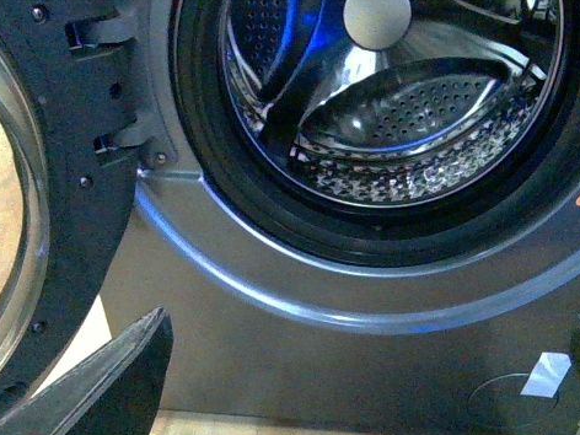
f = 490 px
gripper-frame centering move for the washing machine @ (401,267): 7.7cm to the right; 22.3cm down
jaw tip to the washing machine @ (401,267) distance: 43.1cm
